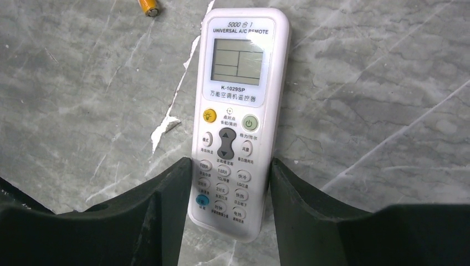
Input: Fingertips to the white remote control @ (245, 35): how far (inches)? No need to be exact.
Output: Around 3 inches to the white remote control.
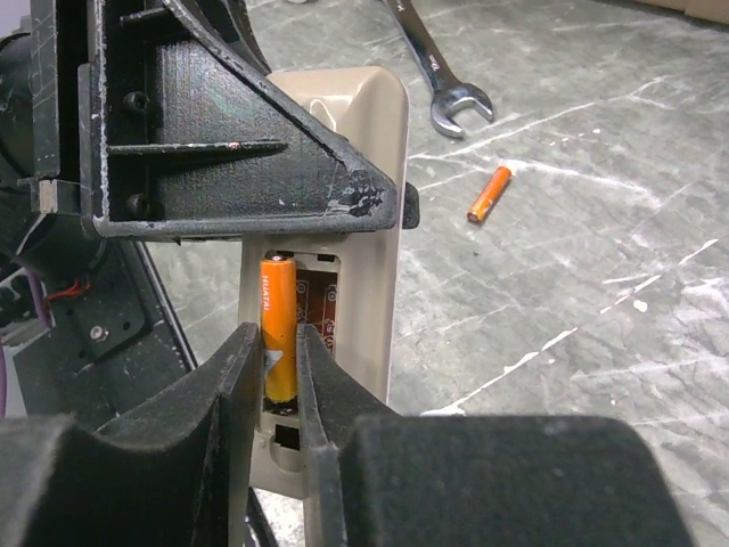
Input: Fingertips to the steel wrench: how far (inches)? No need to be exact.
Output: Around 12 inches to the steel wrench.
